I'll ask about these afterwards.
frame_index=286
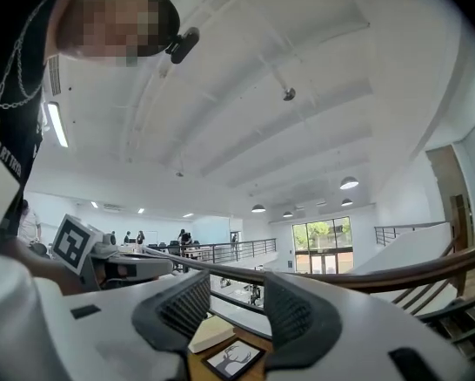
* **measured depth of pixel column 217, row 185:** 5.54 m
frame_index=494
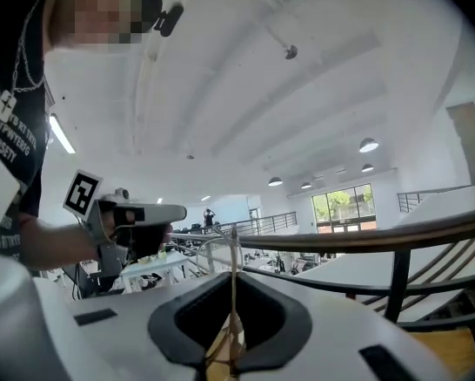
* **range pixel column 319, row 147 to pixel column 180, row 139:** 4.95 m
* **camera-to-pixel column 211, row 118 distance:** 3.21 m
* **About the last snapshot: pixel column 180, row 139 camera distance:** 3.60 m
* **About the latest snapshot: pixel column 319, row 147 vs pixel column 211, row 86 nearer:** pixel column 211, row 86
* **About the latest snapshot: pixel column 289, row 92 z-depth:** 2.56 m
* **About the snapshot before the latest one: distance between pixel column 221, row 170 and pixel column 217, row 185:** 0.84 m
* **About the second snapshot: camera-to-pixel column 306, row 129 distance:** 3.80 m
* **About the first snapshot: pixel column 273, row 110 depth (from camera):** 2.68 m
